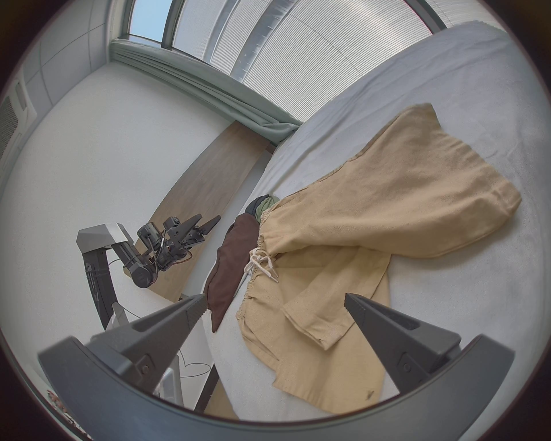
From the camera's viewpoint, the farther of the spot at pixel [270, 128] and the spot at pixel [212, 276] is the spot at pixel [270, 128].
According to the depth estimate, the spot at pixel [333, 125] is 18.8in from the camera.
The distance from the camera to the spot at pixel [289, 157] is 29.5in.
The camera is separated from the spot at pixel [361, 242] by 5.6in.
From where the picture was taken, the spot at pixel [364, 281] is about 5.6in away.
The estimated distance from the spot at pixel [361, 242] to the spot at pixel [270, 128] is 49.0in.
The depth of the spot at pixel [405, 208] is 4.6in.
